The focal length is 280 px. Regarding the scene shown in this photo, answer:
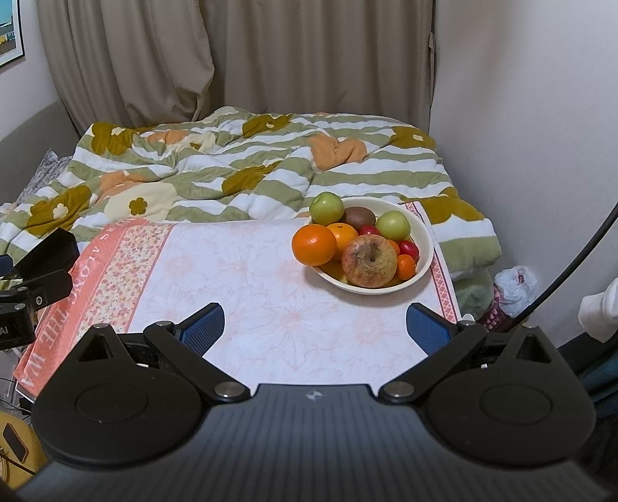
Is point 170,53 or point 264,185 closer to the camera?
point 264,185

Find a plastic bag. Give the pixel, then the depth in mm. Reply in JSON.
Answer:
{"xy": [516, 284], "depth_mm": 674}

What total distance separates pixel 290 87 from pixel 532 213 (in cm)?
125.3

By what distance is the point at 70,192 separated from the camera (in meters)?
0.846

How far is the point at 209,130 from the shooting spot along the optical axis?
1.215 m

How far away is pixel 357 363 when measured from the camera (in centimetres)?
31.8

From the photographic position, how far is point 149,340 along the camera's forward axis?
7.7 cm

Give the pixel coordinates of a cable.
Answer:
[573,266]

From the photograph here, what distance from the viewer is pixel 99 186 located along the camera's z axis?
89.0 cm

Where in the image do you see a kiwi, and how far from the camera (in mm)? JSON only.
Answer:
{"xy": [359, 216], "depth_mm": 442}

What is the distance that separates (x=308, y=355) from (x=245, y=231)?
248mm

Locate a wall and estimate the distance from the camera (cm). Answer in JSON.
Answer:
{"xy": [541, 135], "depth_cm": 56.5}

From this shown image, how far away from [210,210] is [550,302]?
101.7 centimetres

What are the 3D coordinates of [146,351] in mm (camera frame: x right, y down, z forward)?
(-56, 39, 80)

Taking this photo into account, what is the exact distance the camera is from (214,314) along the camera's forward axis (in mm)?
118

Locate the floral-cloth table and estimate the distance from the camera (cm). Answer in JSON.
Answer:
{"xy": [270, 293], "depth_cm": 39.7}

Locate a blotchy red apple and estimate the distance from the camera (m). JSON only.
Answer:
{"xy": [368, 260], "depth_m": 0.348}

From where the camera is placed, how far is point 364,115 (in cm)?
135.4

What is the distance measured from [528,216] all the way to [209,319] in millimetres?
887

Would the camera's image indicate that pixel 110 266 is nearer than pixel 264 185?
Yes

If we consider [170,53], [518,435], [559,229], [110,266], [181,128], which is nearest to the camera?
[518,435]

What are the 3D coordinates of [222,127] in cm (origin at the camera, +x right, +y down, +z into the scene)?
(-39.8, -49.0, 117.8)

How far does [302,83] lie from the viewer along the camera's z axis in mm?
1345
